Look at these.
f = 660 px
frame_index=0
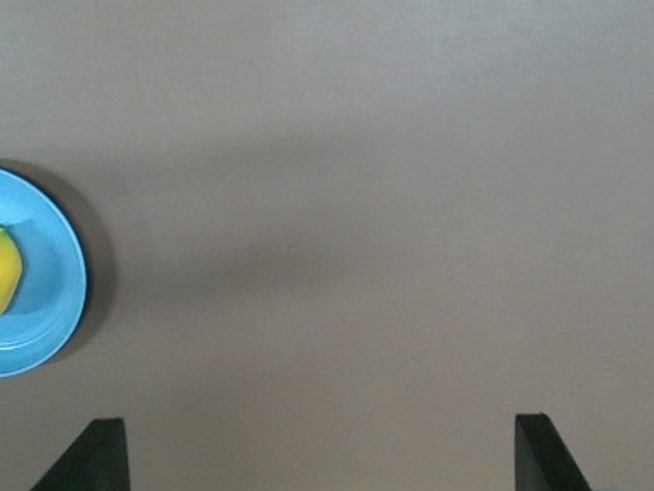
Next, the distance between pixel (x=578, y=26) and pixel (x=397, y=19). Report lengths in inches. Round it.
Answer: About 6 in, straight-line.
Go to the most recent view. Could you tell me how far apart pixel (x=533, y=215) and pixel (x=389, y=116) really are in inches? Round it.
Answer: Straight line: 6 in.
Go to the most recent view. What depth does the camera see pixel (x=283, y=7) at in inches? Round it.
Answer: Somewhere near 21 in.
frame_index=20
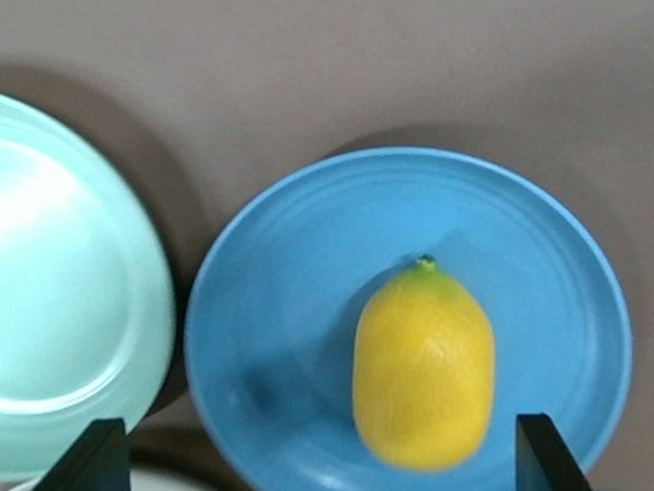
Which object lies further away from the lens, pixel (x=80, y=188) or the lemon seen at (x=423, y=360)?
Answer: Pixel (x=80, y=188) is the farther one.
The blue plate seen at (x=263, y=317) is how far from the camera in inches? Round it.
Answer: 13 in.
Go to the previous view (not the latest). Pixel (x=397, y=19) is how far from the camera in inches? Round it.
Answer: 21 in.
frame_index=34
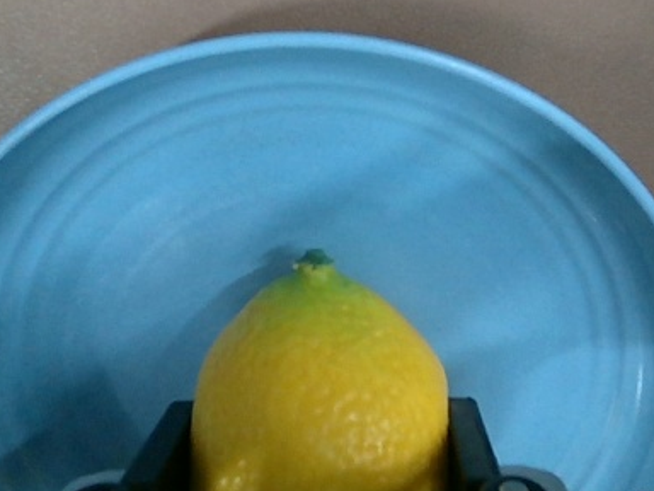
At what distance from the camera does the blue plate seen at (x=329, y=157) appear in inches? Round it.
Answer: Depth: 6 in.
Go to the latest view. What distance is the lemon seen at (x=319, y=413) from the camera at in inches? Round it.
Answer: It's 5 in away.
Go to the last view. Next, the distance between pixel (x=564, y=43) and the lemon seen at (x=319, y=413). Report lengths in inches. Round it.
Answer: Somewhere around 4 in.
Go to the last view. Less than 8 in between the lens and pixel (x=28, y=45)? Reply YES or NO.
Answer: YES.
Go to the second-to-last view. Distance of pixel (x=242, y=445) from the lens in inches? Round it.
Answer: 13 in, roughly.
